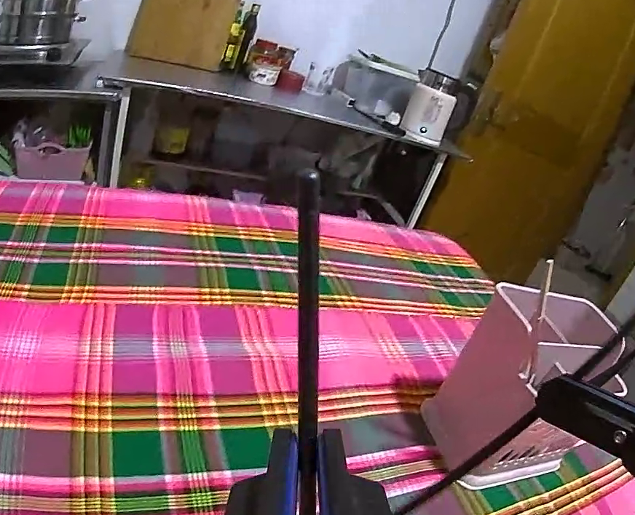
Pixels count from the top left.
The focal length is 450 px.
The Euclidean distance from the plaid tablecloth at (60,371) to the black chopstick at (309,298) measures 28 centimetres.
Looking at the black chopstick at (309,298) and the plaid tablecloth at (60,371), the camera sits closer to the black chopstick.
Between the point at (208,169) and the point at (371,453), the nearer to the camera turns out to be the point at (371,453).
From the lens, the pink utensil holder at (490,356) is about 32 centimetres away.
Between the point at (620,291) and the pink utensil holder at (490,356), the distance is 314 centimetres.
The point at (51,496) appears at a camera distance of 21 centimetres.
